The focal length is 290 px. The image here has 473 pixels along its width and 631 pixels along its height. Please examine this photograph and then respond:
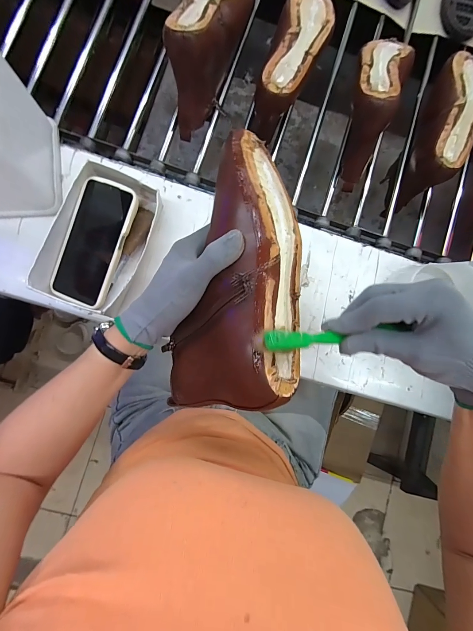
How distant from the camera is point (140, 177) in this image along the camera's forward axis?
445 millimetres

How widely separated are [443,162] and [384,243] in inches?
5.54

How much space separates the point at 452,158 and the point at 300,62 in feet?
0.926

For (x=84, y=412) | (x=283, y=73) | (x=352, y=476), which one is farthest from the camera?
(x=352, y=476)

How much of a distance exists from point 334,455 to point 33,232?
3.378 feet

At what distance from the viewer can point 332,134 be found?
71.5cm

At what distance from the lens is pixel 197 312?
27.5 centimetres

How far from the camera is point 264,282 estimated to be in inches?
9.56

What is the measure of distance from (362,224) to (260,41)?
0.500 metres

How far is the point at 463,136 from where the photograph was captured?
0.476 metres

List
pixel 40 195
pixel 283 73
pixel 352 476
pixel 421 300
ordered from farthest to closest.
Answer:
pixel 352 476 > pixel 283 73 > pixel 40 195 > pixel 421 300

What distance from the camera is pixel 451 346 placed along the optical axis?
0.211 m

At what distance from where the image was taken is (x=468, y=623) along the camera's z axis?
24.2 centimetres

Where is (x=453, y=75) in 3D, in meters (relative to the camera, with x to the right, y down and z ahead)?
(0.358, -0.396, 0.487)

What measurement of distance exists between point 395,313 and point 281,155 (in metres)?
0.603

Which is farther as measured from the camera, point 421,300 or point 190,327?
point 190,327

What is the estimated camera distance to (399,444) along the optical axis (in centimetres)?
109.8

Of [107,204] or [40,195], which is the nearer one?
[40,195]

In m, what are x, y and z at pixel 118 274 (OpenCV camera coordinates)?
(-0.169, -0.058, 0.424)

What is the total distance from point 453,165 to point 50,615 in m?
0.656

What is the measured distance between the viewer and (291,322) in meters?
0.264

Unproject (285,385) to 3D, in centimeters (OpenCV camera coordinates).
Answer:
(3.9, 5.6, 23.6)

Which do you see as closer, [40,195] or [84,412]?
[84,412]
